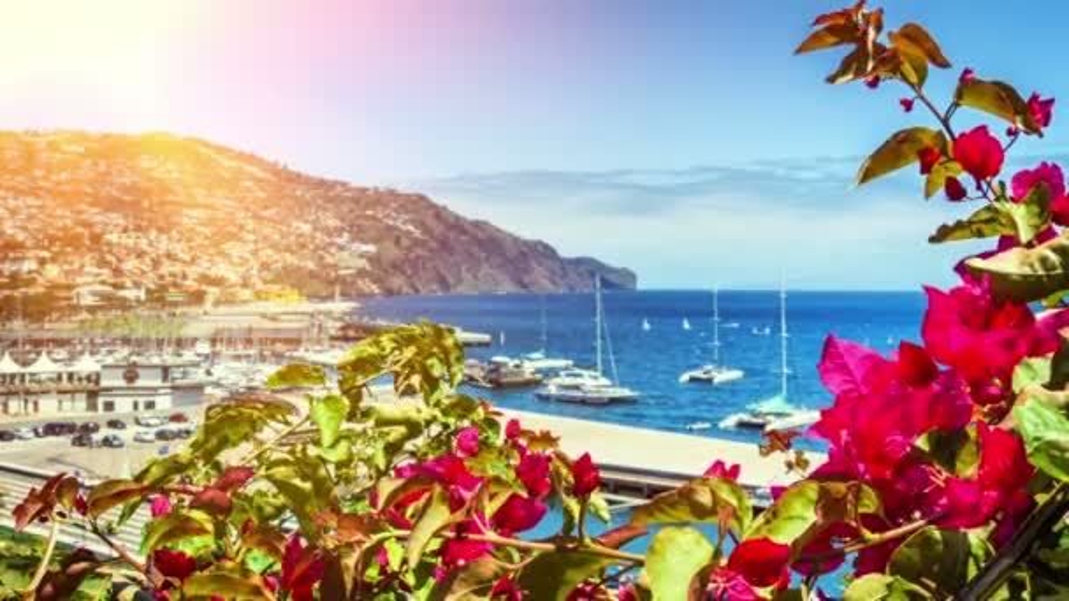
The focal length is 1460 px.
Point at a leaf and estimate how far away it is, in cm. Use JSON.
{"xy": [813, 510], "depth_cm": 79.8}
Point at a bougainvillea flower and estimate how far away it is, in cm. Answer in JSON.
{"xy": [762, 563], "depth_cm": 79.7}
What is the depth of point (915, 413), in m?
0.80
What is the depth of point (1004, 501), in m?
0.80
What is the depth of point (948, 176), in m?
0.81
